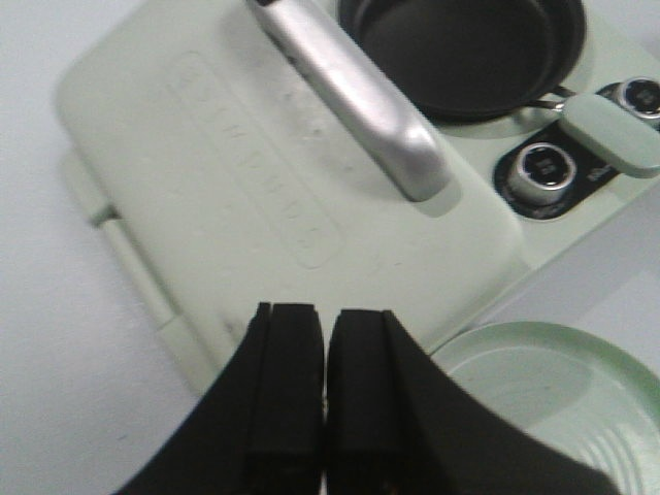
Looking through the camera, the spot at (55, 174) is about 40.7cm away.
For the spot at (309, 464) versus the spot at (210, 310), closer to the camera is the spot at (309, 464).
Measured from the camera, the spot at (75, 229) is 38.7cm away.
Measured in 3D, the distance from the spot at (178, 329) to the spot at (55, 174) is 22.0cm.
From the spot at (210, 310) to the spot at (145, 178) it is 8.4cm.
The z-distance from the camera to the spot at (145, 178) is 27.9cm.
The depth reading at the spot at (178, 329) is 26.8cm.
